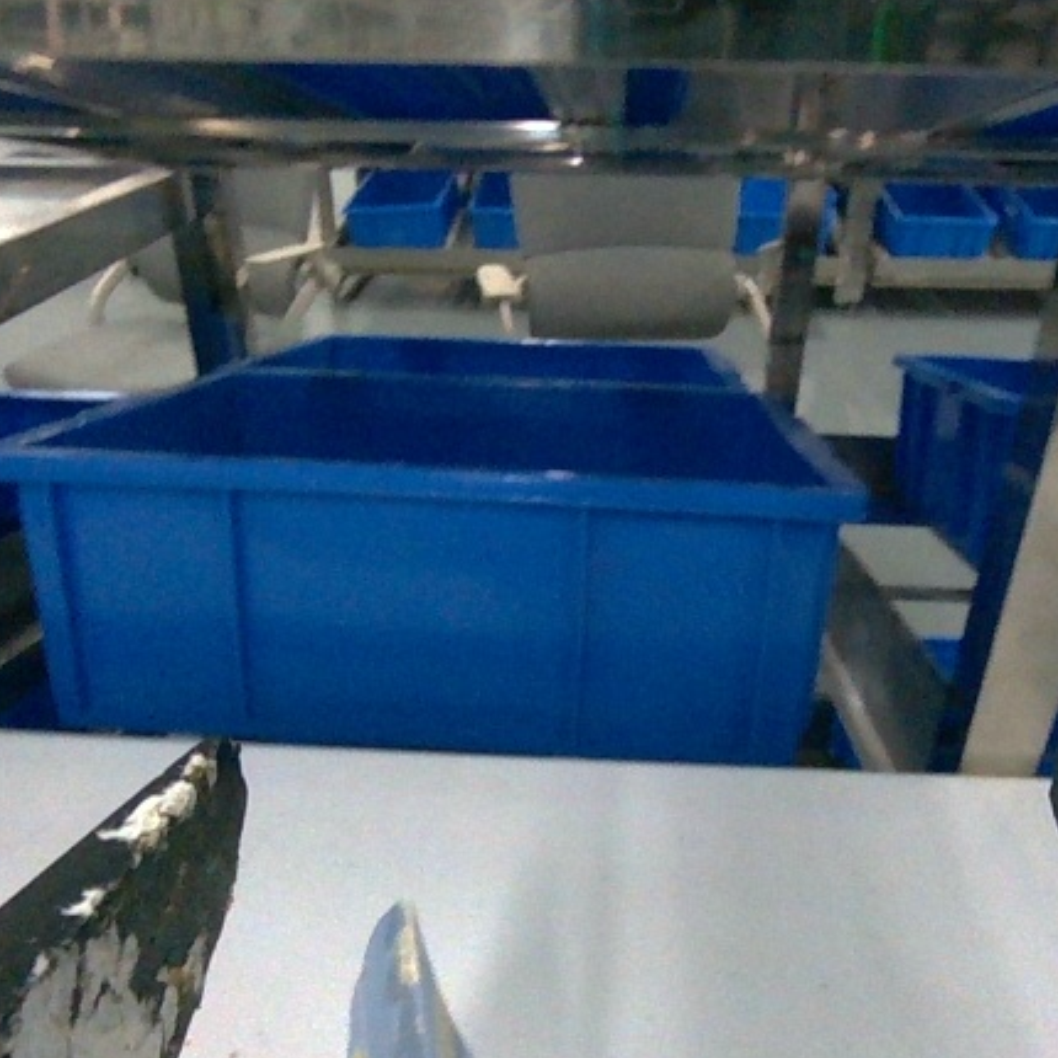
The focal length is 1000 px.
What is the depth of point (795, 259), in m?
1.04
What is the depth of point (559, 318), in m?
1.75
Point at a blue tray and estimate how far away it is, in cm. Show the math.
Pixel: (559, 569)
Edges: (31, 544), (830, 581)
Apparent size = sqrt((830 - 31)^2 + (581 - 544)^2) = 800 px
Real size ≈ 42.9 cm
Distance = focal length * real size / apparent size = 1000 * 42.9 / 800 = 53.6 cm
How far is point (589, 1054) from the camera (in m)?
0.36
